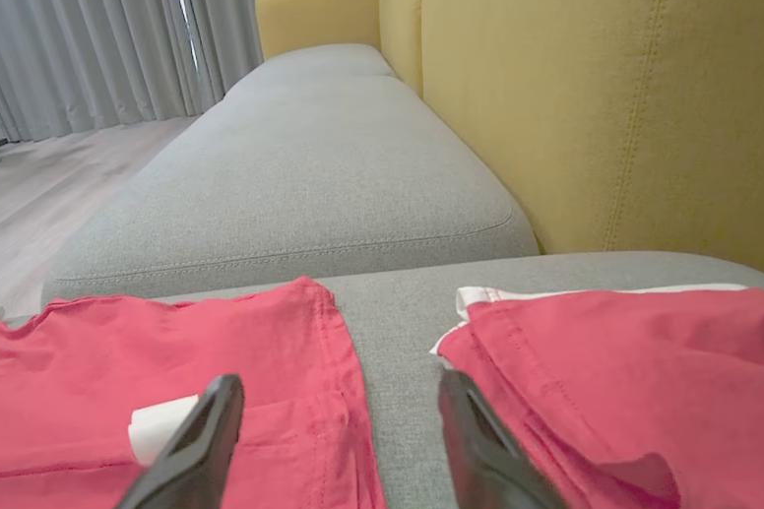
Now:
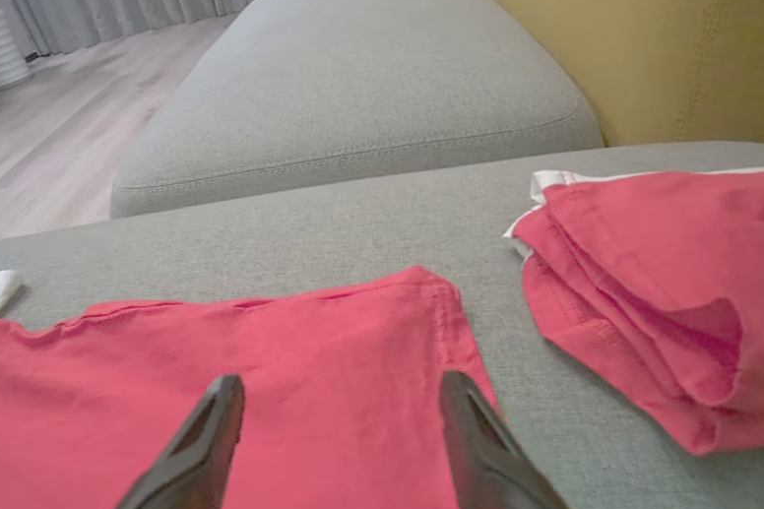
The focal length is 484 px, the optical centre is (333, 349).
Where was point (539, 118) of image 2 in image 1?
[475, 224]
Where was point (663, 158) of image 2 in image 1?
[591, 268]
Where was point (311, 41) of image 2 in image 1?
[262, 145]
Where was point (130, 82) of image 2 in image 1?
[96, 171]
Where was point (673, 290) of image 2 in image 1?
[603, 430]
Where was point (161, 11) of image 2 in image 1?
[133, 108]
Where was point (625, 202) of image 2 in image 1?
[550, 324]
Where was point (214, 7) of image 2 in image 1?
[184, 108]
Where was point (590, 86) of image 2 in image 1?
[523, 195]
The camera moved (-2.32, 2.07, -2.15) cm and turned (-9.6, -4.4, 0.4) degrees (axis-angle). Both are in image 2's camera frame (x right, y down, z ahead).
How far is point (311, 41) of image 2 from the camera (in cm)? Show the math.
Same point in image 1: (262, 145)
Lens distortion: small
Without the rotation = (262, 145) rotated by (9.6, 4.4, -0.4) degrees = (293, 44)
Shift in x = 293 − 311 = -18 px
Pixels from centre = 293 − 333 = -40 px
Depth = (focal length × move right − pixels from centre × move ahead) ÷ shift = (484 × (-2.32) − (-40) × (-2.15)) ÷ (-18) = (-1122.88 − 86) ÷ (-18) = -1208.88 ÷ (-18) = 67.2 cm
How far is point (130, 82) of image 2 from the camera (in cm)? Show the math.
Same point in image 1: (96, 171)
Lens distortion: small
Without the rotation = (96, 171) rotated by (9.6, 4.4, -0.4) degrees = (122, 82)
Shift in x = 122 − 130 = -8 px, too small to triangulate
Depth ≈ 226.3 cm
